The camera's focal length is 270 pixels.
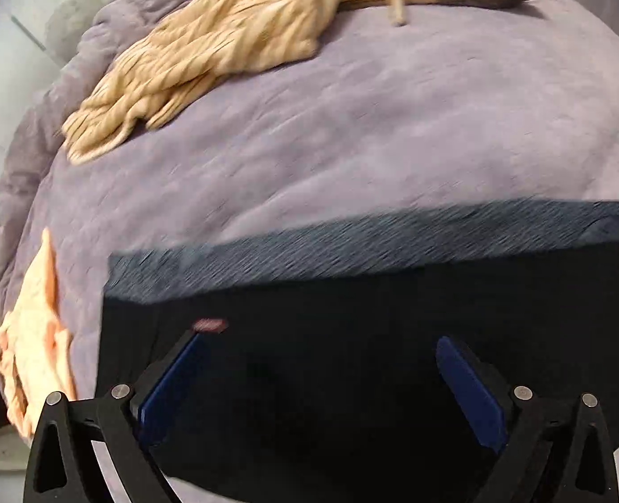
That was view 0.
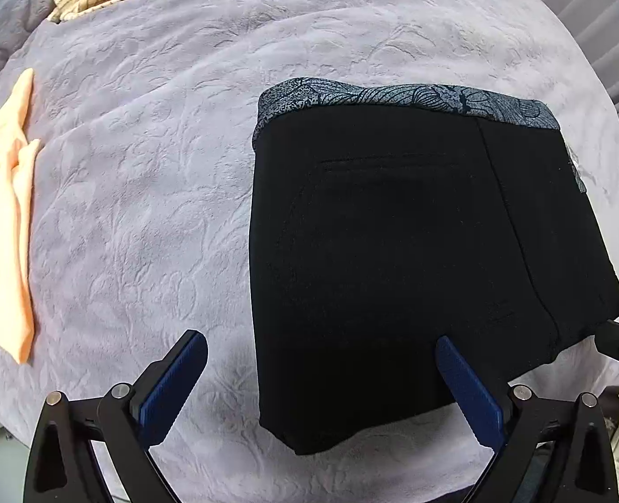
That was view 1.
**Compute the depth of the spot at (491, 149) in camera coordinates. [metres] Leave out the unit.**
0.154

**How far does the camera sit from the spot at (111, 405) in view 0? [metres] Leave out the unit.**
0.058

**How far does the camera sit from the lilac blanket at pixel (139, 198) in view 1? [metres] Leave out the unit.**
0.189

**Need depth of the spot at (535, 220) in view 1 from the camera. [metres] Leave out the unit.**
0.141

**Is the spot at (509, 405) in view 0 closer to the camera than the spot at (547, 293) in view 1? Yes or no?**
yes

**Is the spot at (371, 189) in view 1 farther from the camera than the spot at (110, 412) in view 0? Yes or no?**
yes

